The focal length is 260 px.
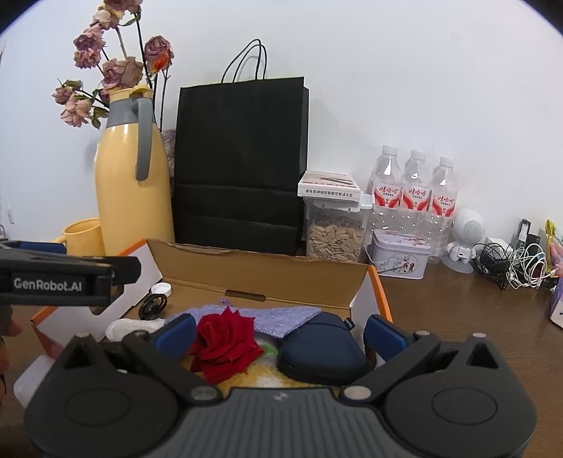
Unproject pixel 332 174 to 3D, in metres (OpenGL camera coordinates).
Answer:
(0.098, 0.155, -0.490)

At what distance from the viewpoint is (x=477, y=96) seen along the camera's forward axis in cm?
37.2

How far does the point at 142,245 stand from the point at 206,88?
307 mm

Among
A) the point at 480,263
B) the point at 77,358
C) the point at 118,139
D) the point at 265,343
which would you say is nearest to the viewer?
the point at 77,358

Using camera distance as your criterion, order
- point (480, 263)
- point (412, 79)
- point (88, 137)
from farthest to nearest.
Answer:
1. point (88, 137)
2. point (480, 263)
3. point (412, 79)

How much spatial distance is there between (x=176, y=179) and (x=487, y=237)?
2.347 feet

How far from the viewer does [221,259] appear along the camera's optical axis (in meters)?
0.345

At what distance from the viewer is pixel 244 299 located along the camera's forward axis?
0.353 meters

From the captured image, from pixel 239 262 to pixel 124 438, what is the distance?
0.310 meters

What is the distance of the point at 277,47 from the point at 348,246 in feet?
1.443

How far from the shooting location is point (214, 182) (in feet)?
1.521

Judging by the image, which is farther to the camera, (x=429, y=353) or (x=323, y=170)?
(x=323, y=170)

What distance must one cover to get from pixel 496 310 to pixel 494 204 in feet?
0.920

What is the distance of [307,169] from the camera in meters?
0.527

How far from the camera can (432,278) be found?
17.20 inches

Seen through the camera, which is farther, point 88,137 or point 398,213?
point 88,137

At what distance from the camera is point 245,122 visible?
1.349 ft

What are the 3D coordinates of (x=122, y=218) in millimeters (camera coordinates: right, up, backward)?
(-254, 56, -358)

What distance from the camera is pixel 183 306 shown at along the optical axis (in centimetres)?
33.0

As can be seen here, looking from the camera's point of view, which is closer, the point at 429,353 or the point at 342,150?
the point at 429,353

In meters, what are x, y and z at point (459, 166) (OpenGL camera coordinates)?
(0.384, 0.190, -0.449)

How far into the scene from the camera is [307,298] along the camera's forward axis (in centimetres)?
34.7

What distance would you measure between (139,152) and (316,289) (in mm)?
311
